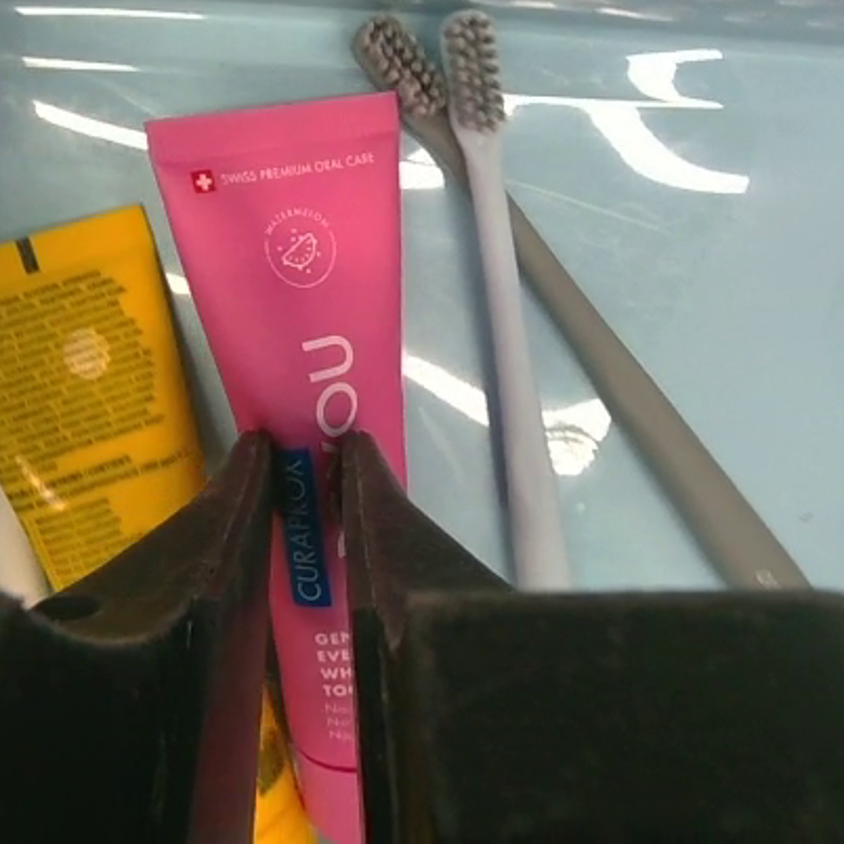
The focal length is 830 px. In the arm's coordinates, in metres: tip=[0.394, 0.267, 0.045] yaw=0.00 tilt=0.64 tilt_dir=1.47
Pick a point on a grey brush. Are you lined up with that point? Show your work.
Grey brush: at (733, 538)
Where the gripper would land if it went straight down: (314, 453)
Gap right in the picture: about 0.092 m
Gap up in the picture: about -0.031 m
Picture right, in the arm's axes = (cos(yaw), sin(yaw)) = (cos(0.00), sin(0.00)) = (1.000, 0.000)
Picture up, in the arm's axes = (-sin(yaw), cos(yaw)) = (0.000, 1.000)
Move = gap right * picture right + gap up * picture up = 0.092 * (1.000, 0.000) + (-0.031) * (0.000, 1.000) = (0.092, -0.031) m
Goal = tip + move = (0.394, 0.267) + (0.092, -0.031) = (0.486, 0.236) m
Length of the move = sqrt(0.092^2 + (-0.031)^2) = 0.097 m
Lined up (within 0.02 m)? 0.097 >= 0.02, so no
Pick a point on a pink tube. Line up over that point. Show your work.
Pink tube: at (282, 194)
Where the gripper would land if it went straight down: (314, 453)
Gap right in the picture: about -0.004 m
Gap up in the picture: about 0.047 m
Picture right, in the arm's axes = (cos(yaw), sin(yaw)) = (cos(0.00), sin(0.00)) = (1.000, 0.000)
Picture up, in the arm's axes = (-sin(yaw), cos(yaw)) = (0.000, 1.000)
Move = gap right * picture right + gap up * picture up = -0.004 * (1.000, 0.000) + 0.047 * (0.000, 1.000) = (-0.004, 0.047) m
Goal = tip + move = (0.394, 0.267) + (-0.004, 0.047) = (0.390, 0.314) m
Length of the move = sqrt((-0.004)^2 + 0.047^2) = 0.047 m
Lined up before moving (within 0.02 m)? 0.047 >= 0.02, so no
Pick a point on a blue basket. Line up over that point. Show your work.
Blue basket: at (756, 36)
Where the gripper would land if it went straight down: (314, 453)
Gap right in the picture: about 0.086 m
Gap up in the picture: about 0.074 m
Picture right, in the arm's axes = (cos(yaw), sin(yaw)) = (cos(0.00), sin(0.00)) = (1.000, 0.000)
Picture up, in the arm's axes = (-sin(yaw), cos(yaw)) = (0.000, 1.000)
Move = gap right * picture right + gap up * picture up = 0.086 * (1.000, 0.000) + 0.074 * (0.000, 1.000) = (0.086, 0.074) m
Goal = tip + move = (0.394, 0.267) + (0.086, 0.074) = (0.480, 0.341) m
Length of the move = sqrt(0.086^2 + 0.074^2) = 0.113 m
Lined up before moving (within 0.02 m)? 0.113 >= 0.02, so no
